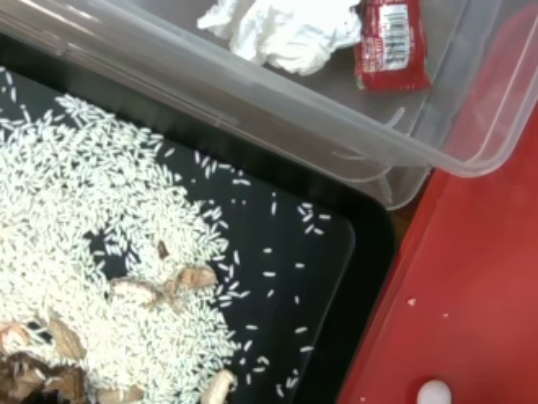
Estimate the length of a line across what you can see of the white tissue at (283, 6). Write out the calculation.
Physical span ≈ 6.9 cm
Edges: (212, 6), (354, 6)
Span in the image = 354 - 212 = 142 px
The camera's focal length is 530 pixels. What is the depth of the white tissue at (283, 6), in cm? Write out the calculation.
Distance from the camera = focal length * physical span / span in the image = 530 * 6.9 / 142 = 25.8 cm
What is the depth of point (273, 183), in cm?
29.1
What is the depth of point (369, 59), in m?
0.275
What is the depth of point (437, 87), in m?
0.311
